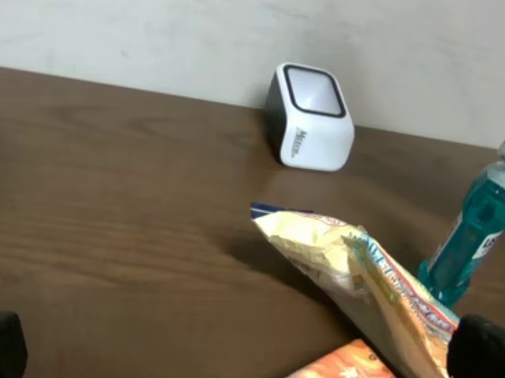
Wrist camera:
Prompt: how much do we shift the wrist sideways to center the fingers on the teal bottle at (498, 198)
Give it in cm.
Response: 19.1 cm right

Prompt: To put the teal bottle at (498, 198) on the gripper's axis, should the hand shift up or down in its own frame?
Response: down

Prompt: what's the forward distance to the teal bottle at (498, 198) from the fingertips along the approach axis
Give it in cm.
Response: 21.1 cm

